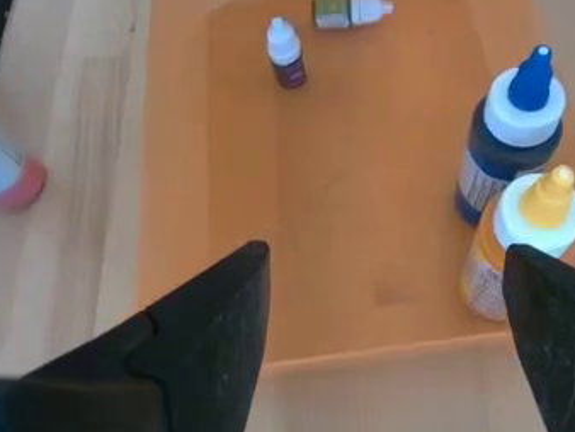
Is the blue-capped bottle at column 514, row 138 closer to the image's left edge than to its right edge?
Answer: no
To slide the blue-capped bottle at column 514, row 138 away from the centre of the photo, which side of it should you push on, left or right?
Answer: left
